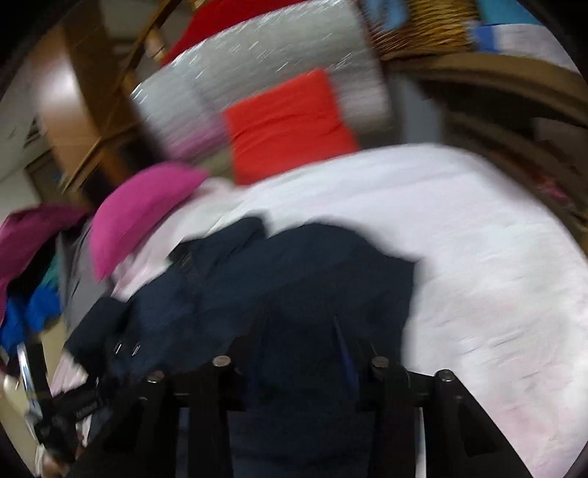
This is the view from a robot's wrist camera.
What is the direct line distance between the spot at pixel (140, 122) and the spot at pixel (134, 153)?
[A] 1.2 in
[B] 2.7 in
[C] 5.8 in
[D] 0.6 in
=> C
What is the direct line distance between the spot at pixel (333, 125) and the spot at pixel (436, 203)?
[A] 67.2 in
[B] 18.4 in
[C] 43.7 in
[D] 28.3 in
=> B
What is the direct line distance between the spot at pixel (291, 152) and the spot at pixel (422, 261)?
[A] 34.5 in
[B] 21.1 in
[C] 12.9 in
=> B
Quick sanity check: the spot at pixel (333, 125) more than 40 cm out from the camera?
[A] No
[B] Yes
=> B
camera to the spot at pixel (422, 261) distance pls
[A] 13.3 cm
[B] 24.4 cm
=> B
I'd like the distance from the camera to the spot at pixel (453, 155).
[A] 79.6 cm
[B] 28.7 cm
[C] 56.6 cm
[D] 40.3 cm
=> D
